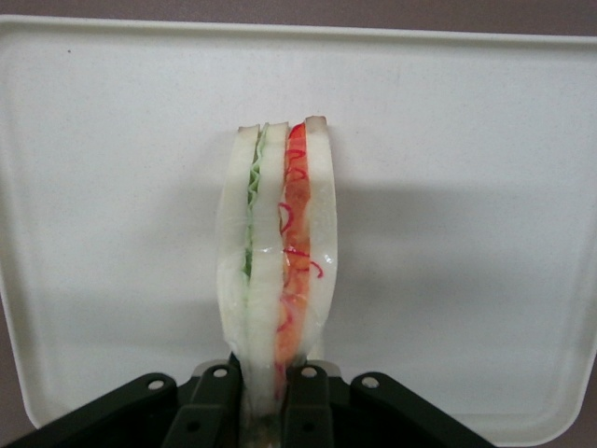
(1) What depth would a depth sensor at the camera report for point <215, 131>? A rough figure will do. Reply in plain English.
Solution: About 8 inches from the camera.
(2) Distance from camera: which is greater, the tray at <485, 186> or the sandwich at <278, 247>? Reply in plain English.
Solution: The tray, I'd say.
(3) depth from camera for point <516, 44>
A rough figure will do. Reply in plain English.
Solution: Depth: 8 inches.
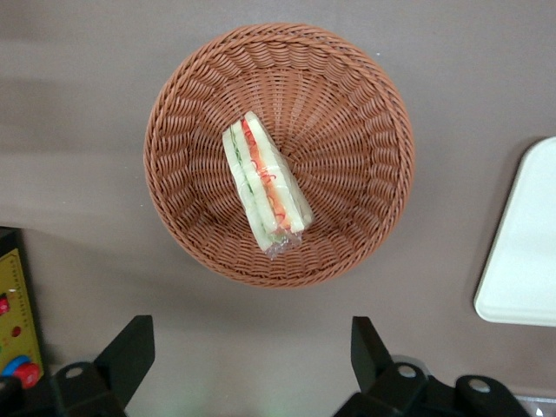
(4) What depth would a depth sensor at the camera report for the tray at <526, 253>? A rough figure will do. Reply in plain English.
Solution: About 18 inches from the camera.
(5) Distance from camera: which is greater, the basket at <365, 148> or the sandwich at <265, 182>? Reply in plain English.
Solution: The basket, I'd say.
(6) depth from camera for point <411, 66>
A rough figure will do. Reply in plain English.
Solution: Depth: 15 inches.
